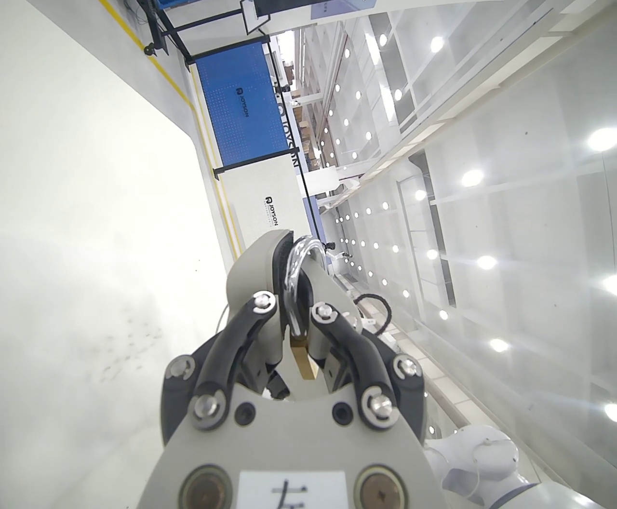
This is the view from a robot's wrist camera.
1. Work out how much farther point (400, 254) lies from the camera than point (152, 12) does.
approximately 5.16 m
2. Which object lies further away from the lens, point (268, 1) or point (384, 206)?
point (384, 206)
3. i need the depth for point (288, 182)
approximately 3.04 m
